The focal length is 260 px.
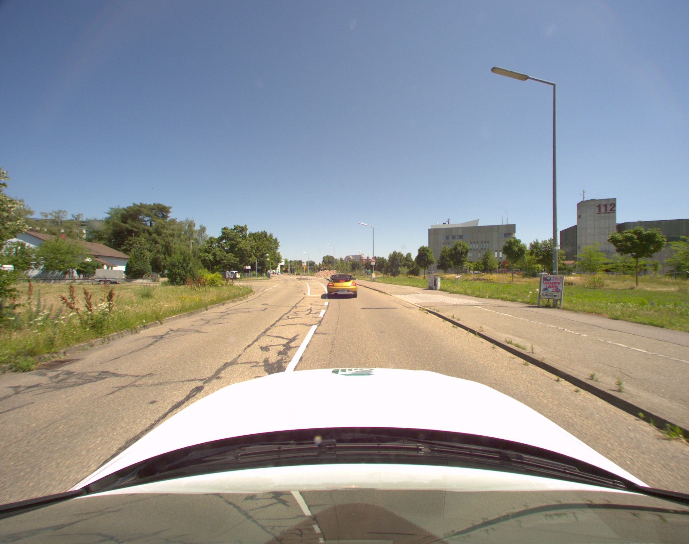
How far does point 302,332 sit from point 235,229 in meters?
44.6

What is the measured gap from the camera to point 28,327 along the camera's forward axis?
635 centimetres

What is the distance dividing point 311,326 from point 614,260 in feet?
200

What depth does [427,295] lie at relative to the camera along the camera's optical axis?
15.6 m

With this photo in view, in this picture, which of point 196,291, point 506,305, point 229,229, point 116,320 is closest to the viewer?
point 116,320

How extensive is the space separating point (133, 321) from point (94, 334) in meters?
1.16

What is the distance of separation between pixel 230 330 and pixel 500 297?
12.3 metres

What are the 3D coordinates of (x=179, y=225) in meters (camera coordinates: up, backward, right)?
(12.88, -74.65, -49.05)

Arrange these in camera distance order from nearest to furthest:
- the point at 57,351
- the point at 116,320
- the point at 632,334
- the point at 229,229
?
the point at 57,351 < the point at 632,334 < the point at 116,320 < the point at 229,229

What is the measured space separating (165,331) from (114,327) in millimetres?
1111

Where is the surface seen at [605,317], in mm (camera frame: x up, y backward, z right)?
(-1349, -7433, 7372)

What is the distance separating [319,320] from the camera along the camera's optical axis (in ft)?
27.3

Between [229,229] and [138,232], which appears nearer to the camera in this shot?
[229,229]

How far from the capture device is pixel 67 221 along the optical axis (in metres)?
77.1

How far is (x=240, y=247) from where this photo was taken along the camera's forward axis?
141 ft

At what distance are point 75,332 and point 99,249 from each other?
205 feet

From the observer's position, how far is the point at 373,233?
3919cm

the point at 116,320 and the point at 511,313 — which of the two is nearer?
the point at 116,320

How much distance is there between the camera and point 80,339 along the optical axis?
5812 mm

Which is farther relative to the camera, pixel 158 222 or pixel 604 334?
pixel 158 222

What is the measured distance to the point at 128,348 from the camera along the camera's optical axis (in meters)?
5.72

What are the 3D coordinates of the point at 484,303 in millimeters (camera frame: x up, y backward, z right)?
(-1425, -11392, 5977)

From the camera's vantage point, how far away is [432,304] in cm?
1139
